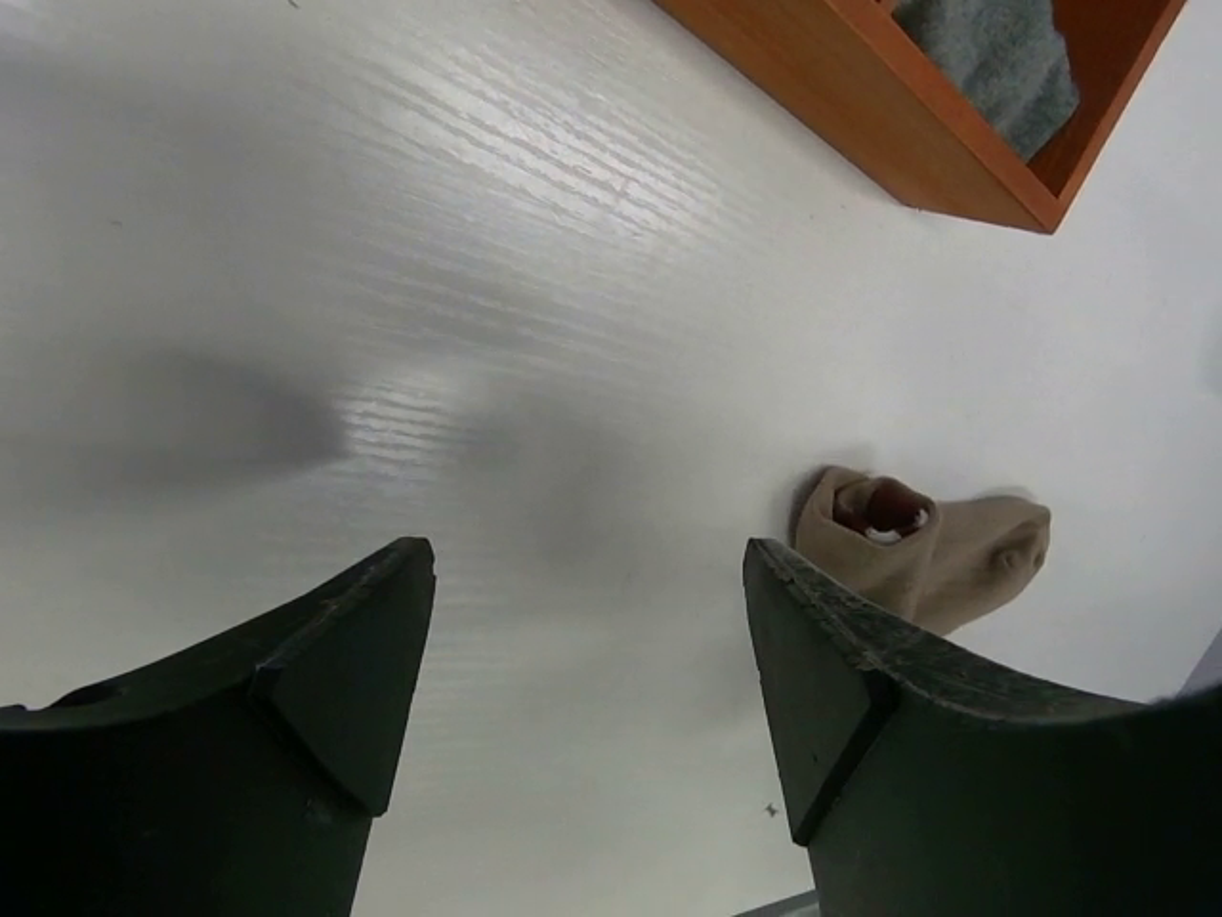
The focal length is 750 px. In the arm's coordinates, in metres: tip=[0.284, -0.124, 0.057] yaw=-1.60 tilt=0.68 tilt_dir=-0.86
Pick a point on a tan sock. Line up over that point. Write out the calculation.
Tan sock: at (957, 562)
Spot straight below the gripper: (491, 460)
Offset right in the picture ≈ 0.206 m
Offset up in the picture ≈ -0.098 m
Picture right, in the arm's axes = (cos(yaw), sin(yaw)) = (cos(-1.60), sin(-1.60)) = (-0.029, -1.000)
Picture up, in the arm's axes = (-sin(yaw), cos(yaw)) = (1.000, -0.029)
Move = offset right × picture right + offset up × picture up = 0.206 × (-0.029, -1.000) + (-0.098) × (1.000, -0.029) = (-0.104, -0.203) m
New position = tip + move = (0.284, -0.124) + (-0.104, -0.203) = (0.180, -0.327) m
Distance to move = √((-0.104)² + (-0.203)²) = 0.228 m
Lined up to begin with (within 0.02 m)? 0.228 ≥ 0.02, so no
